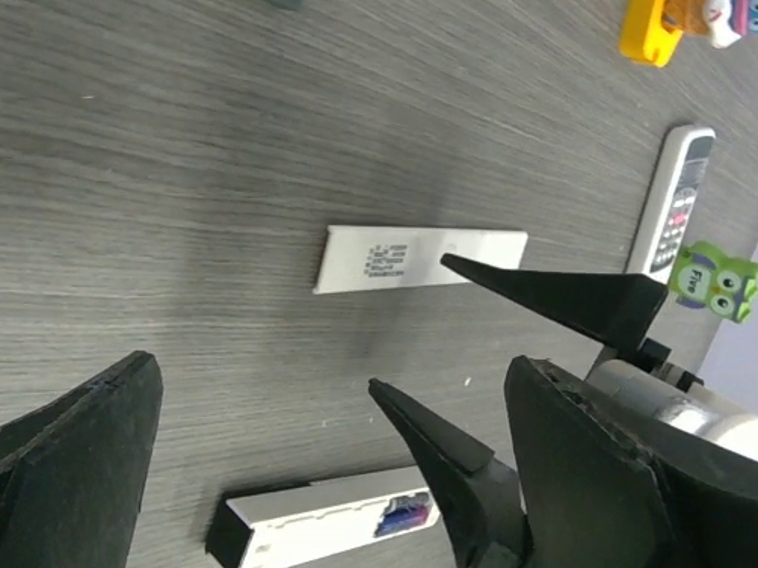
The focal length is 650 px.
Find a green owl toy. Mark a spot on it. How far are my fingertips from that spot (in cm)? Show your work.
Where the fingertips would meet: pixel (342, 364), depth ≈ 14.9 cm
Green owl toy: pixel (714, 278), depth ≈ 52.0 cm
Forward = object depth − fingertip depth = 52.0 − 14.9 = 37.1 cm
Right of the fingertips ≈ 29.1 cm
Down from the fingertips ≈ -2.3 cm
Total distance = √(forward² + right² + down²) = √(37.1² + 29.1² + (-2.3)²) = 47.2 cm
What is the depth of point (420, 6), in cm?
25.1
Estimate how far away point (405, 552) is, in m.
0.417
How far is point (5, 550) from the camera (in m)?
0.075
